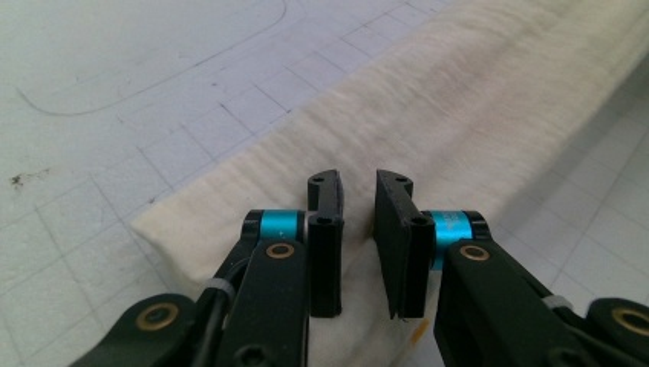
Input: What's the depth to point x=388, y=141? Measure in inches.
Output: 5.0 in
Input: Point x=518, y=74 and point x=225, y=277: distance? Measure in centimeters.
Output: 16.9 cm
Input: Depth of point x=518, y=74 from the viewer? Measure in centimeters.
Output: 16.5 cm
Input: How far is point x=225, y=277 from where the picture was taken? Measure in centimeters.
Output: 6.8 cm
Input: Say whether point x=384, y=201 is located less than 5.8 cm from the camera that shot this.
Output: no
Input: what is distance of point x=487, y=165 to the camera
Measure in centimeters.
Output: 12.1 cm
